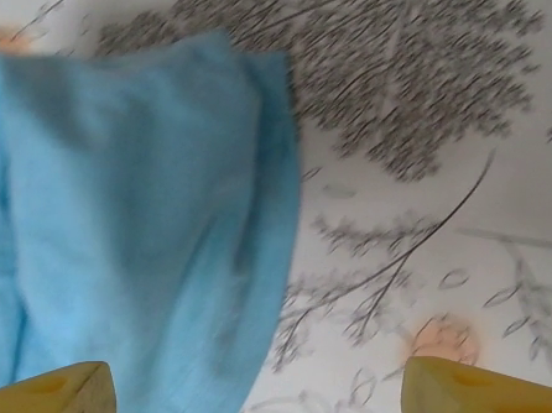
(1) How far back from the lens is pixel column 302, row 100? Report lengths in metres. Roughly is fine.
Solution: Roughly 0.14 metres
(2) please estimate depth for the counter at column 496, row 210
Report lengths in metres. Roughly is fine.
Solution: Roughly 0.13 metres
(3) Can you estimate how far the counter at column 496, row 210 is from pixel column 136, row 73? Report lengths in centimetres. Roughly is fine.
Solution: Roughly 10 centimetres
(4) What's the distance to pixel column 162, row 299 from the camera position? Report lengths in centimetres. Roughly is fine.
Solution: Roughly 13 centimetres
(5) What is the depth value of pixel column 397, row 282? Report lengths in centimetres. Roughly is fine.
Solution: Roughly 14 centimetres
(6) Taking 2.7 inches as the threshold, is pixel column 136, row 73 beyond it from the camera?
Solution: Yes
